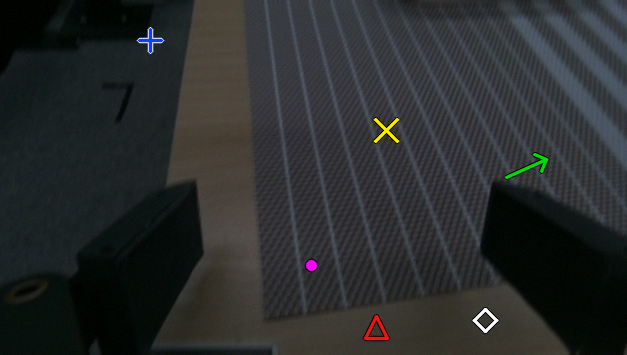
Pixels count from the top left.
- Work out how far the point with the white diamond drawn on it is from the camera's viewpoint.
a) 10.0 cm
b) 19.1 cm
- a)
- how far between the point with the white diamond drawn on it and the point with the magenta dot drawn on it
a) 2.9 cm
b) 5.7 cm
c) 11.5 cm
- b)
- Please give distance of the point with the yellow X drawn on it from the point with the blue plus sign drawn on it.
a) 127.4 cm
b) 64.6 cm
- a)
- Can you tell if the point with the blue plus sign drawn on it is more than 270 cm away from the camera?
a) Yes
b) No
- b)
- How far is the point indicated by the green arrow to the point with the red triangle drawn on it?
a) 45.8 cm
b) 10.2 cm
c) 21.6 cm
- b)
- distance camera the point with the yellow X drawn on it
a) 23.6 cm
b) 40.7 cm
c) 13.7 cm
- c)
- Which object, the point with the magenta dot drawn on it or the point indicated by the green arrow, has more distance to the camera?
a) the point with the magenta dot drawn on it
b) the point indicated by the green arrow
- b)
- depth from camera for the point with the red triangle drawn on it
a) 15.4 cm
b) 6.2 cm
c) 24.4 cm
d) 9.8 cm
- d)
